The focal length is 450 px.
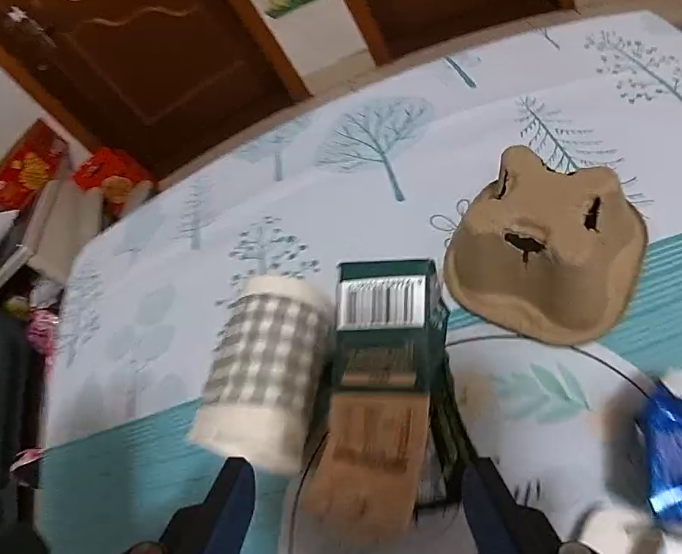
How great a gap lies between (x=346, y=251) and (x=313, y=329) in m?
0.084

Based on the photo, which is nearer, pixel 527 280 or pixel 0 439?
pixel 527 280

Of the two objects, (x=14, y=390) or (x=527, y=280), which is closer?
(x=527, y=280)

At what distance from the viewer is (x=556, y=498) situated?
152 mm

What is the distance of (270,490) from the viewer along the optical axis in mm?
208

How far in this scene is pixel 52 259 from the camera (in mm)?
1424

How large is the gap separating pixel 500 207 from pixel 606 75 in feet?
0.633

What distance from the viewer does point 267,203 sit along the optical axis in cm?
33.1

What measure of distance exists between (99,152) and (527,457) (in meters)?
1.881

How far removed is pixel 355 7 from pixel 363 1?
38 mm

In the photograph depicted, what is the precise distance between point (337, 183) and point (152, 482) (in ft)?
0.768

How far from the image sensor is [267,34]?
4.889ft

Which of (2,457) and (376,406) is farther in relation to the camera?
(2,457)

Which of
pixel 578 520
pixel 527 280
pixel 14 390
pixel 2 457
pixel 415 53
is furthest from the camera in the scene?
pixel 415 53

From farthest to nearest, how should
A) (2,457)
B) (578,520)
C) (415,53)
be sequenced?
(415,53), (2,457), (578,520)

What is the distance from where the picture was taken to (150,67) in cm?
163.2

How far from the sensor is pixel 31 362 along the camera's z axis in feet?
4.669

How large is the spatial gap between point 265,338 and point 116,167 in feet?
5.758

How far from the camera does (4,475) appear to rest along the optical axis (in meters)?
1.067

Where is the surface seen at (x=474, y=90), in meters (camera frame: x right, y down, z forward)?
(0.098, -0.144, 0.309)

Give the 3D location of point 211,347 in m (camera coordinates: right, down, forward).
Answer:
(-0.084, 0.044, 0.278)

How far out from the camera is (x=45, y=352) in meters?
1.388

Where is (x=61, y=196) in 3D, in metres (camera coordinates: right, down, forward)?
(-1.118, -0.368, 1.540)
